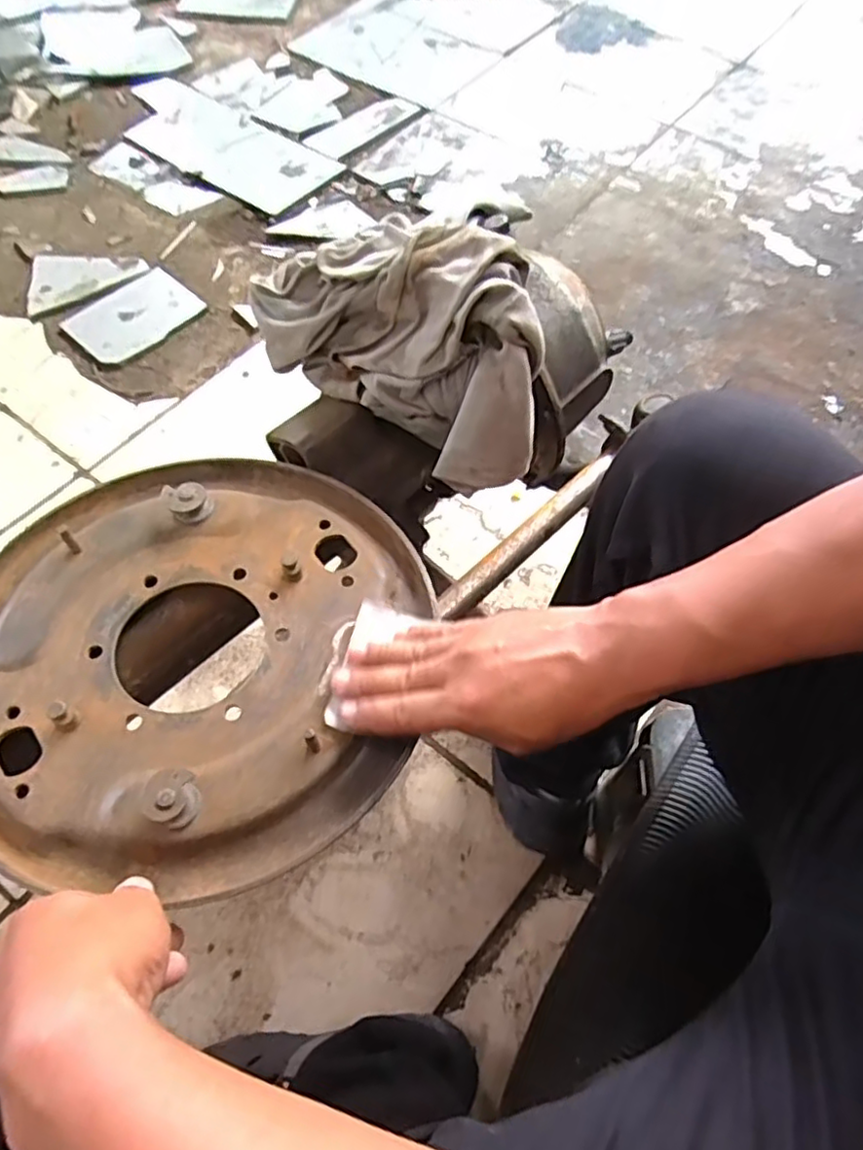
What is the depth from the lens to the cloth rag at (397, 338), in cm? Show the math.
Edge pixels: (262, 339), (545, 339)
Actual size across the view ≈ 19.9 cm
Size in the image = 545 - 262 = 283 px
Focal length ≈ 650 px
Distance = focal length · actual size / size in the image = 650 · 19.9 / 283 = 45.7 cm
